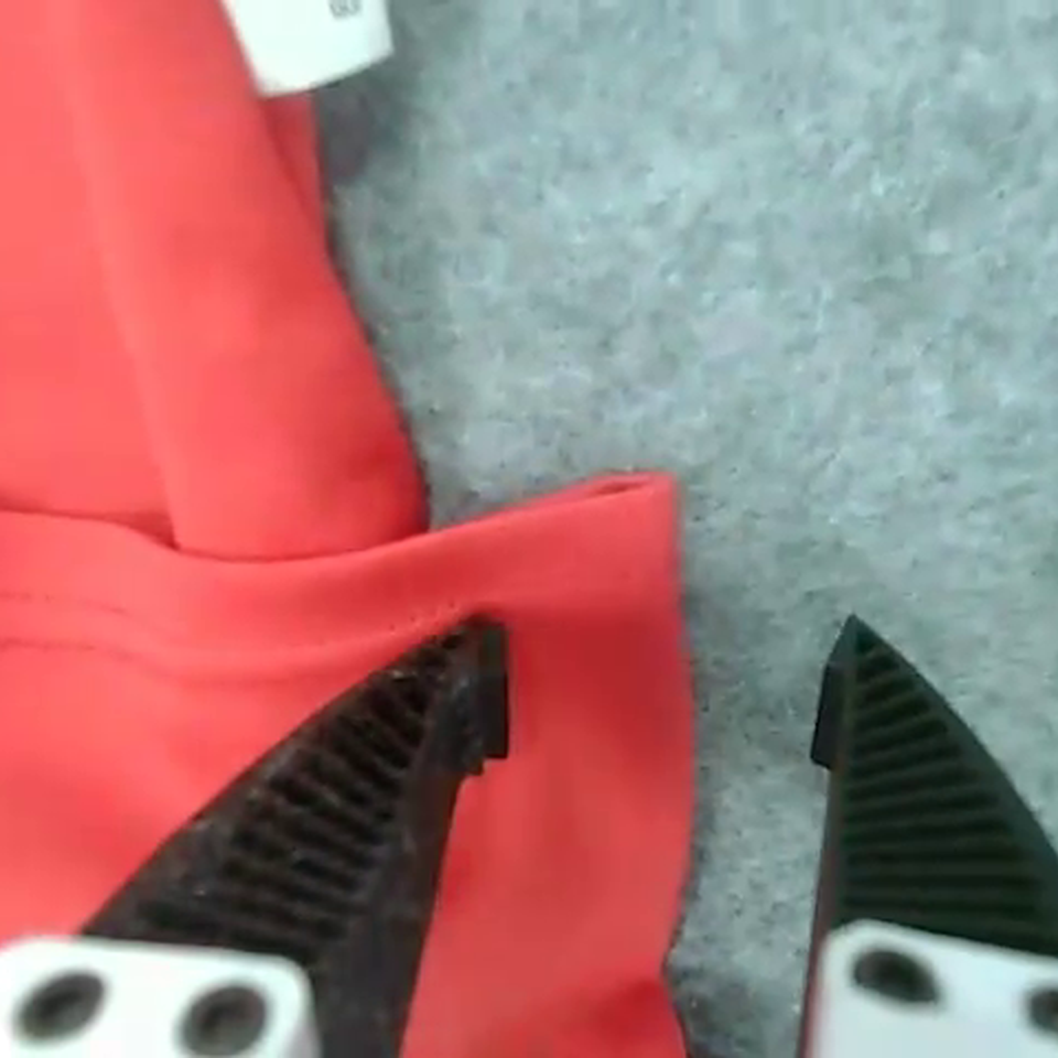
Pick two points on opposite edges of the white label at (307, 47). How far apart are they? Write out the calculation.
True size ≈ 1.5 cm
Endpoints: (241, 47), (393, 47)
Size in pixels = 393 - 241 = 152 px
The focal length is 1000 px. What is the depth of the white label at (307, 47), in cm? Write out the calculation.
Depth = focal length × true size / size in pixels = 1000 × 1.5 / 152 = 9.9 cm
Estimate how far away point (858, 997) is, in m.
0.07
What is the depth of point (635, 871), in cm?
14.5
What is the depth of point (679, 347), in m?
0.12
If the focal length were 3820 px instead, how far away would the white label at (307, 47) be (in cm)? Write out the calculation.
Depth = focal length × true size / size in pixels = 3820 × 1.5 / 152 = 37.7 cm
